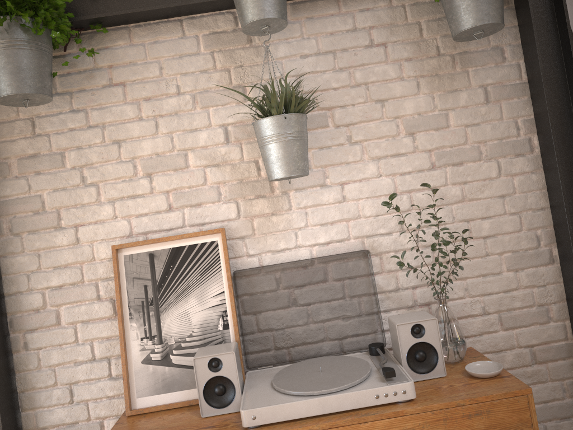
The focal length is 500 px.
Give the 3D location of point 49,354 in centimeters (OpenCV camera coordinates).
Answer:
(-87, 59, 182)

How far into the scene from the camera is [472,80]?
1.89m

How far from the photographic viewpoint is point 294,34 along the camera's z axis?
188 cm

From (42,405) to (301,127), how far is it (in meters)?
1.38

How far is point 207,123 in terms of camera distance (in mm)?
1862

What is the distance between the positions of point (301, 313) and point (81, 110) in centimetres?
111

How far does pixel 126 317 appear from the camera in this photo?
5.74 feet

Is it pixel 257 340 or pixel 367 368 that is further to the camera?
pixel 257 340

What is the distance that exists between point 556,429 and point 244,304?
4.11ft

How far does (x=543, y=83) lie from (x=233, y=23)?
116cm

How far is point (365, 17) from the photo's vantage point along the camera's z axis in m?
1.89

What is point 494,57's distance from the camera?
190cm

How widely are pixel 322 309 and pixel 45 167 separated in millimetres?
1154

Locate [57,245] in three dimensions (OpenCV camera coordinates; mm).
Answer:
(-847, 191, 1832)

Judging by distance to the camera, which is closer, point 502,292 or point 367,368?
point 367,368

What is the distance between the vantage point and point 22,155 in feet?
6.04

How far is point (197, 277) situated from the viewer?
178 centimetres

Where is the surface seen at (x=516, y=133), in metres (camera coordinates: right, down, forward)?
(0.88, -0.23, 1.89)

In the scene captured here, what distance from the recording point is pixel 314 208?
1.86 m

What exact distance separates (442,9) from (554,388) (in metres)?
1.49
